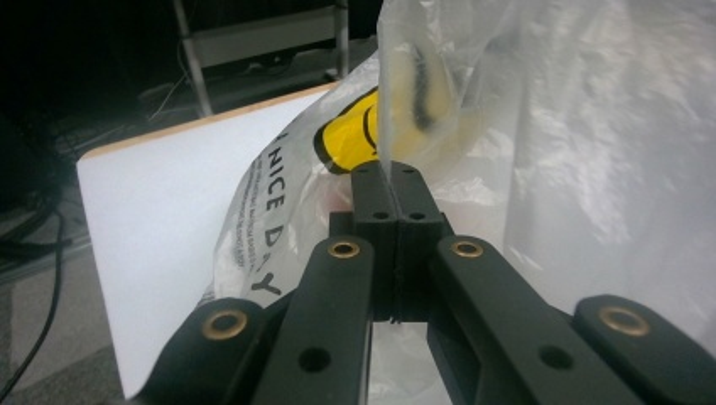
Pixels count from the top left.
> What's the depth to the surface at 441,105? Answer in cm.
14 cm
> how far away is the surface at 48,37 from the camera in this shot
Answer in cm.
137 cm
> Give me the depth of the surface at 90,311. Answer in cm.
100 cm
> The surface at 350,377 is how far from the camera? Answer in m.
0.05 m
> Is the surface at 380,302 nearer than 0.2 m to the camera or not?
yes
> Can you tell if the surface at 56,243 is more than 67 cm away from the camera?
yes
